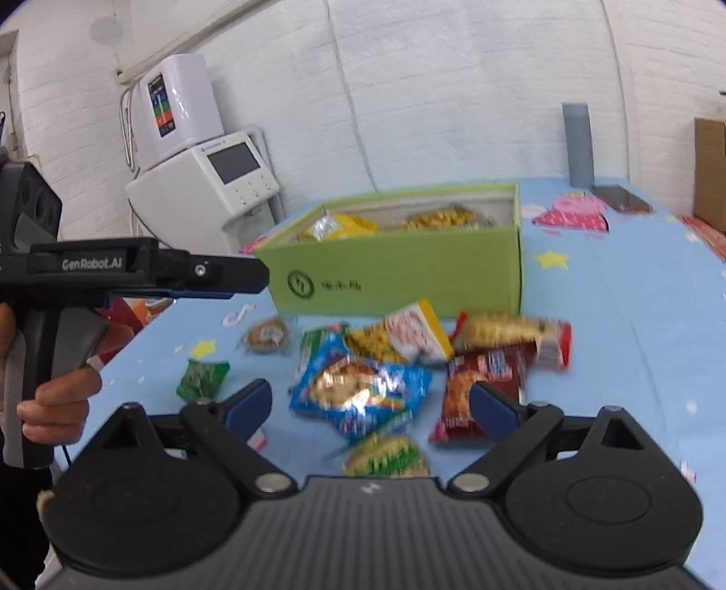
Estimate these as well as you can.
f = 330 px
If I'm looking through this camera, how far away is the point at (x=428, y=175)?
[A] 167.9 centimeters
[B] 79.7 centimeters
[B]
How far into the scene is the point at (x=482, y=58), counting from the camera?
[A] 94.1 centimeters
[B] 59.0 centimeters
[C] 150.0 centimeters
[B]
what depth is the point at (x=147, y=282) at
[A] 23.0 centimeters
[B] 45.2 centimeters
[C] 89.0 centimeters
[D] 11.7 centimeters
[D]
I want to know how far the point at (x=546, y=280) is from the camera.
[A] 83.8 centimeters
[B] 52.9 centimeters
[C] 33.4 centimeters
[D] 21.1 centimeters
[C]
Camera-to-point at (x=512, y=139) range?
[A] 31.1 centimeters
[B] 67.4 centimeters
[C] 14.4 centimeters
[B]
